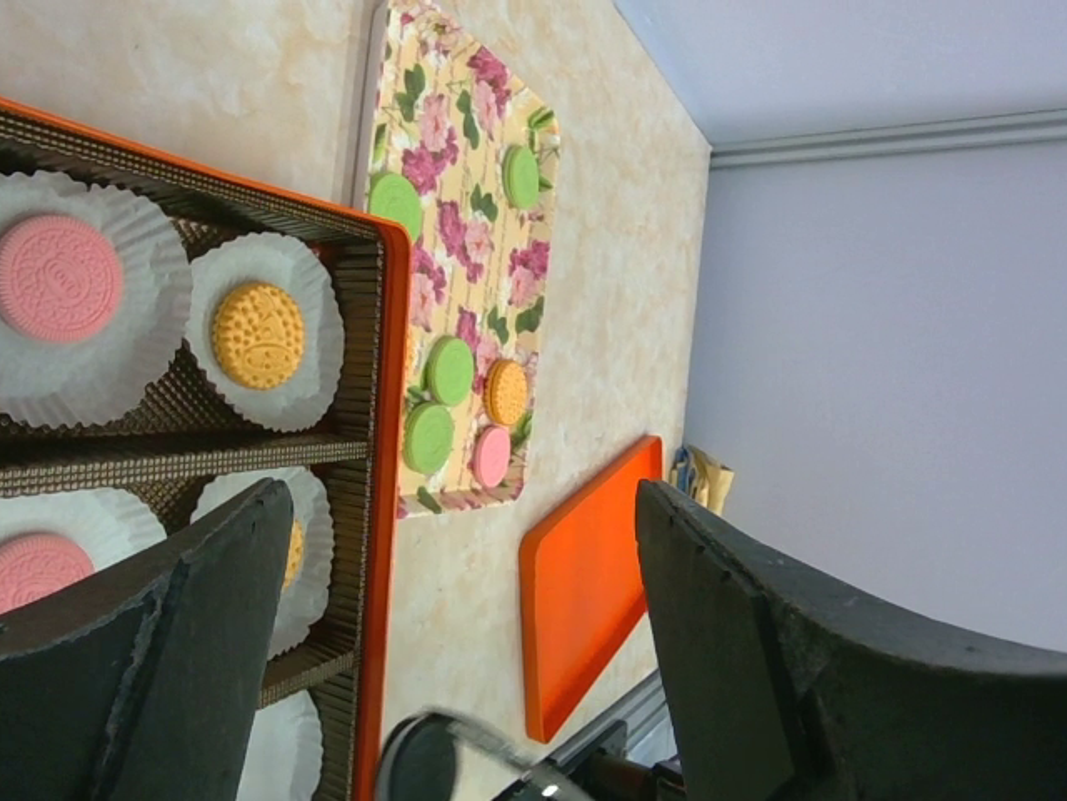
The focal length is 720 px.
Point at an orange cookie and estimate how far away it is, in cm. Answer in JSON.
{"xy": [504, 399], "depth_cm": 51.8}
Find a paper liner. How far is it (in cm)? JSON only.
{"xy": [57, 384], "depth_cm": 25.7}
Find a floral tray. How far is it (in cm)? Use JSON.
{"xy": [450, 109], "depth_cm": 45.3}
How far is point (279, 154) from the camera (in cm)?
34.6
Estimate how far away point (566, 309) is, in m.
0.63
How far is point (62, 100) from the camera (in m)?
0.26
